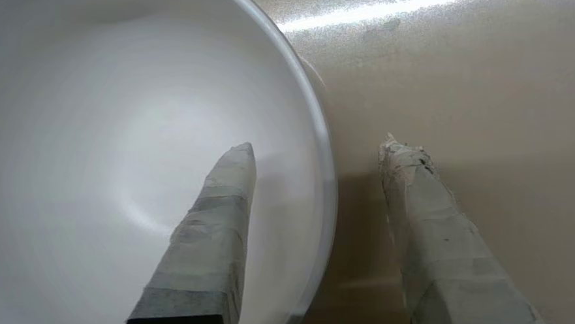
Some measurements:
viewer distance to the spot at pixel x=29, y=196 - 13.2 cm
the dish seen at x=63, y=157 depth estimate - 13.8 cm
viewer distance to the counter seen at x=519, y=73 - 13.7 cm
